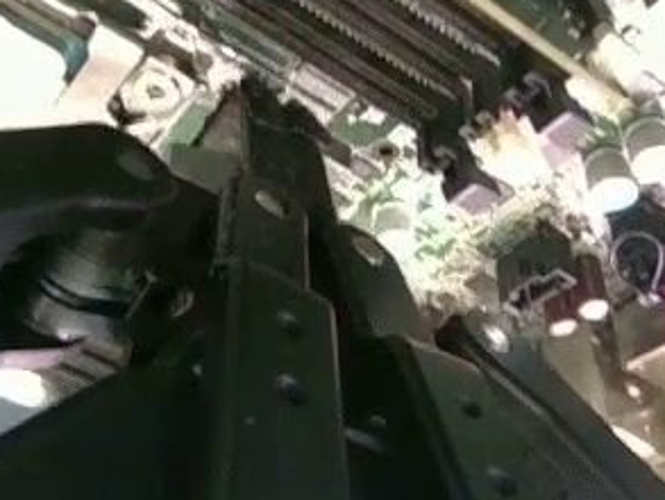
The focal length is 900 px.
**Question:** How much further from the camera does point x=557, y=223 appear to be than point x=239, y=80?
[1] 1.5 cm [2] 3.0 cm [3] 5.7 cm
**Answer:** 2

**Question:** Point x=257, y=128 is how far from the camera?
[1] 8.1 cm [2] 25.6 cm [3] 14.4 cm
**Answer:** 3

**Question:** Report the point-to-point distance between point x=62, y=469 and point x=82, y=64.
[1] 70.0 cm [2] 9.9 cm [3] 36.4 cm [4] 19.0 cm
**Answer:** 2

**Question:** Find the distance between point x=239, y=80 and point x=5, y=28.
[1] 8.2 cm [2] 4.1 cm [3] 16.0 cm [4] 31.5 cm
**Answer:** 2

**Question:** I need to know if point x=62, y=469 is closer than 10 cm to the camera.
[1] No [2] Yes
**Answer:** 2

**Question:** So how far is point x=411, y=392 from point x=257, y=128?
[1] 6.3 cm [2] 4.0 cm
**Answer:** 1

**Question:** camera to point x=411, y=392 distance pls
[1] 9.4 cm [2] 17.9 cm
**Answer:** 1

